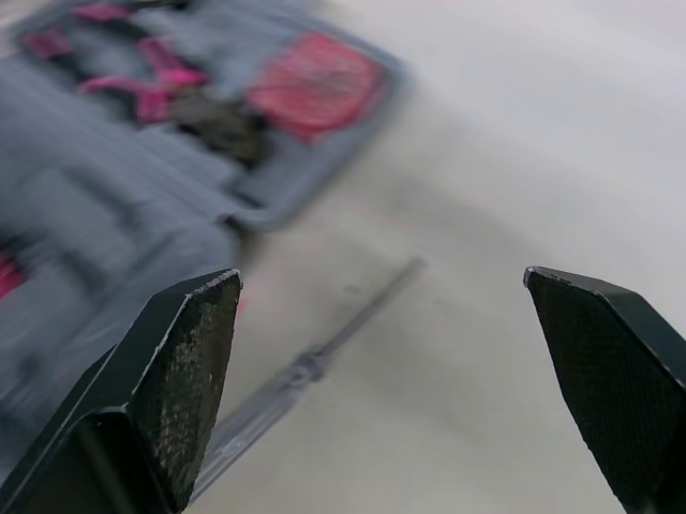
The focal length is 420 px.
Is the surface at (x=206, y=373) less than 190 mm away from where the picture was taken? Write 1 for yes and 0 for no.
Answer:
1
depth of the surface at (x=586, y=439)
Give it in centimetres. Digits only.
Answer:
7.7
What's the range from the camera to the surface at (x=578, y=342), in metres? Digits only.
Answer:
0.079
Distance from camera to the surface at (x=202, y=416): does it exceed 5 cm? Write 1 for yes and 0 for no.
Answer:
1
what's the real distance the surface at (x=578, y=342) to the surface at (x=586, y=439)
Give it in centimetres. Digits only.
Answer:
1.8
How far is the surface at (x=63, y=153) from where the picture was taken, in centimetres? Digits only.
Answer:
19.4
